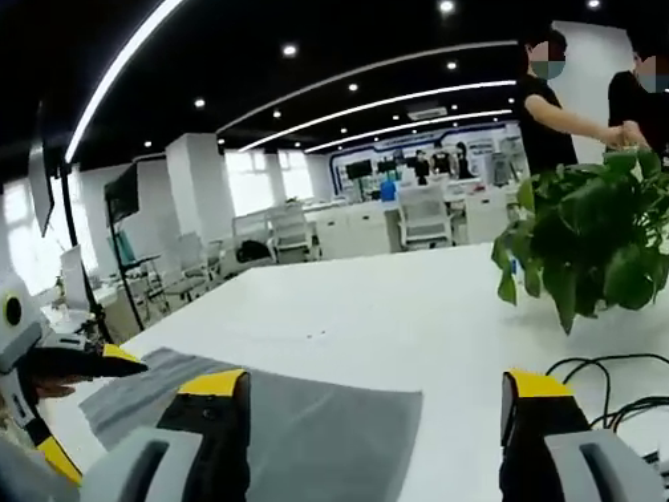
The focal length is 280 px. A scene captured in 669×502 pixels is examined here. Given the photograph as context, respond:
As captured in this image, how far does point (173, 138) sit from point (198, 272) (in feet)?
9.331

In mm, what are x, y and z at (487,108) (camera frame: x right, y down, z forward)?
(3299, -3201, 4976)

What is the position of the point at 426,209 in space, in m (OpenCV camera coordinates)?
(0.908, -0.418, 2.665)

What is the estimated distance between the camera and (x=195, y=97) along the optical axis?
3351mm

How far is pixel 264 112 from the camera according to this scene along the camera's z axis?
15.379ft

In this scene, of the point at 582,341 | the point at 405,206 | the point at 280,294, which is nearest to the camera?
the point at 582,341

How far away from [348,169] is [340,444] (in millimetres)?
5843

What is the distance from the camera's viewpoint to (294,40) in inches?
103.84

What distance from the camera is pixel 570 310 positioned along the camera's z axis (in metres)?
0.258

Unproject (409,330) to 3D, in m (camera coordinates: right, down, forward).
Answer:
(0.148, 0.159, 0.535)

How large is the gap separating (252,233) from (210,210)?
1832 millimetres

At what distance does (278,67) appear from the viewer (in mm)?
3181

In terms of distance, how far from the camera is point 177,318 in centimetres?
90.5

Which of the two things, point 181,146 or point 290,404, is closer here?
point 290,404

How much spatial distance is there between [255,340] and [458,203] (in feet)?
7.981

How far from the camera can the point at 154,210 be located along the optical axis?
4.453 m

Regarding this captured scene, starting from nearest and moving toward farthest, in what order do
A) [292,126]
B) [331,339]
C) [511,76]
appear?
[331,339] < [511,76] < [292,126]

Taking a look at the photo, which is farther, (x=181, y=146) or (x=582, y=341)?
(x=181, y=146)

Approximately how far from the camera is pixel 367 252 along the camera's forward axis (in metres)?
2.927

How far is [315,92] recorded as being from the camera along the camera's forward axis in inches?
168.00

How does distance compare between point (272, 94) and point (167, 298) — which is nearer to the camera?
point (167, 298)

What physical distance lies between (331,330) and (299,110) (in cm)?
522.2

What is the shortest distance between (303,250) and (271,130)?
3.700 metres
